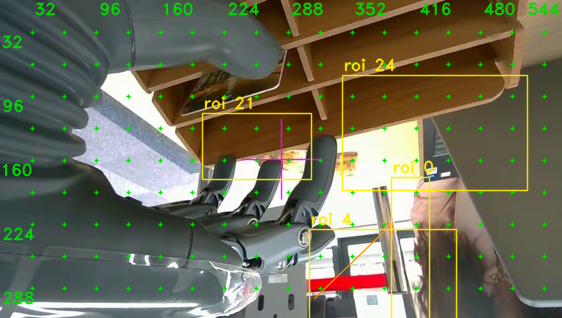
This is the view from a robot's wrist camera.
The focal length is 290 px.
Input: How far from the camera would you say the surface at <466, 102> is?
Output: 15.4 cm
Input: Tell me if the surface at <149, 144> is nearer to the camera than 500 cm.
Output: yes
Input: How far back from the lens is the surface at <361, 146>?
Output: 45.2 cm
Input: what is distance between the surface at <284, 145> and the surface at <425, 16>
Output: 11.1 cm
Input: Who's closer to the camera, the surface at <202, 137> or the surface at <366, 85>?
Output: the surface at <366, 85>
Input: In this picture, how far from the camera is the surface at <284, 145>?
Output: 18.9 cm
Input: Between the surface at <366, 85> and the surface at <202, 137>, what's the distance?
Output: 12.6 cm
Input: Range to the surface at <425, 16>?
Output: 16.0 cm
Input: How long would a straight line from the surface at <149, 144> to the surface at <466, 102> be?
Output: 189.8 cm
